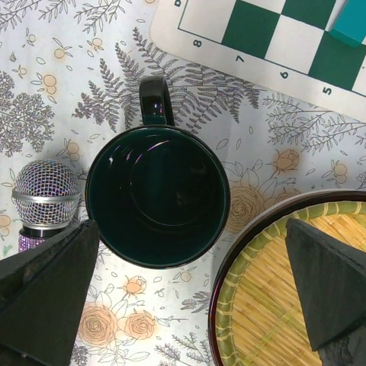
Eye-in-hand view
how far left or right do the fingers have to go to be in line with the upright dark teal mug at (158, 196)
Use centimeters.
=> 2.9 centimeters to the left.
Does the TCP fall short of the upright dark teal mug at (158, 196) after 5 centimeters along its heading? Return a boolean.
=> True
